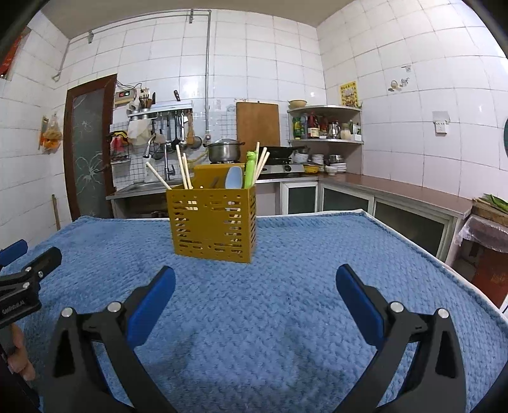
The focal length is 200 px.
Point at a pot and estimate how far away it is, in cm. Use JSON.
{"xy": [223, 149], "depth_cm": 136.0}
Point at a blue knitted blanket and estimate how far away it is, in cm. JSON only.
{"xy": [265, 334], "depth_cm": 18.2}
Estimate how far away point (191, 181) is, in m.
0.388
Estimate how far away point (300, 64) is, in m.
1.742
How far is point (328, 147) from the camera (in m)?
2.018
